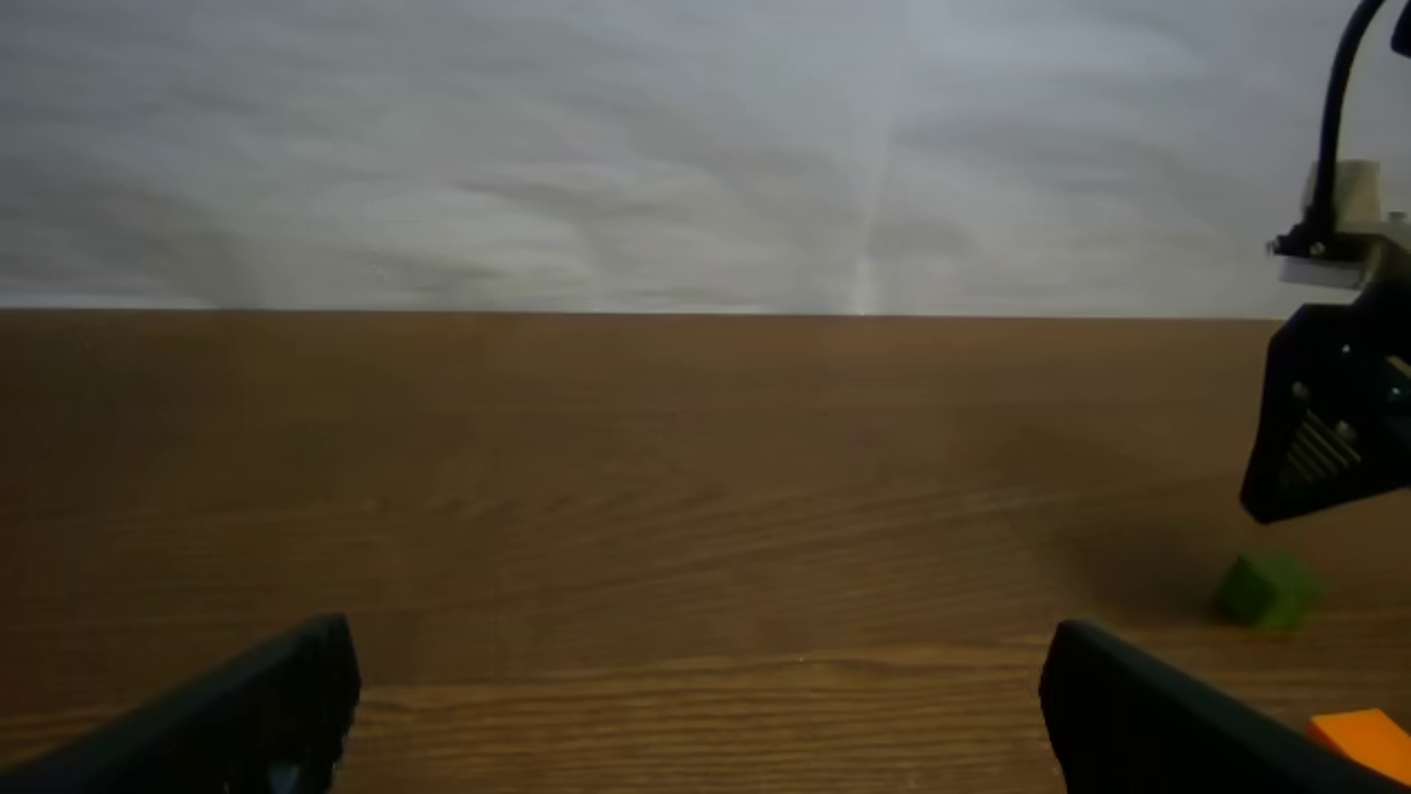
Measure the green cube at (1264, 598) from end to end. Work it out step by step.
Real span ≈ 4.2 cm
Edges: (1251, 626), (1287, 555)
Span in the image = √((1287 - 1251)² + (626 - 555)²) = 80 px
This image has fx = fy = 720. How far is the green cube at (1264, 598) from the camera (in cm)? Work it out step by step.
Depth = focal length · real span / span in the image = 720 · 4.2 / 80 = 37.8 cm
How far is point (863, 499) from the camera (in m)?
0.426
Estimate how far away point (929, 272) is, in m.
0.668
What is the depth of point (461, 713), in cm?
28.3
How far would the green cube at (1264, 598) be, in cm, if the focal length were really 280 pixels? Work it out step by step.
Depth = focal length · real span / span in the image = 280 · 4.2 / 80 = 14.7 cm
